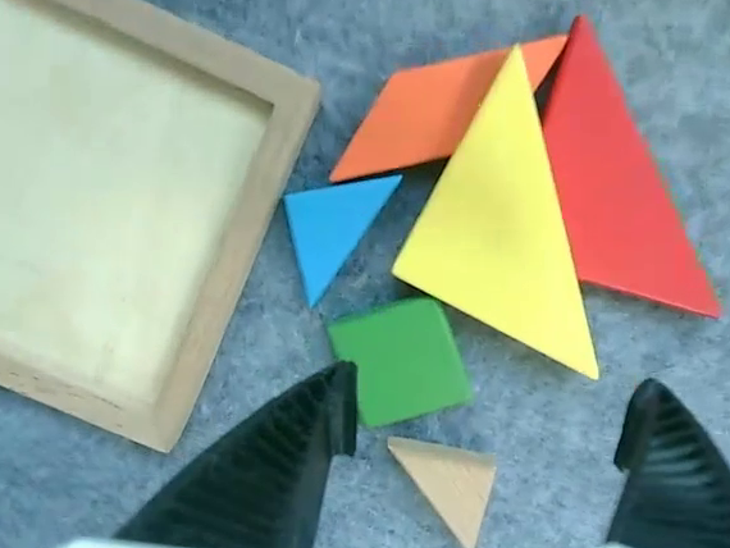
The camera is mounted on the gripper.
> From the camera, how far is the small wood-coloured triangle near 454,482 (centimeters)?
Roughly 17.9 centimeters
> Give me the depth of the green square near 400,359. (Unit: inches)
Roughly 6.7 inches
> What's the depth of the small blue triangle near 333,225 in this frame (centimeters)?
Roughly 16.6 centimeters
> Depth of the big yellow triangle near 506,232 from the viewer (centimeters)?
Roughly 15.7 centimeters
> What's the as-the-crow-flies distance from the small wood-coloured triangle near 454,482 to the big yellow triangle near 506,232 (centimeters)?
Roughly 8.0 centimeters
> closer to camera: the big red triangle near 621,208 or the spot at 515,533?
The big red triangle near 621,208
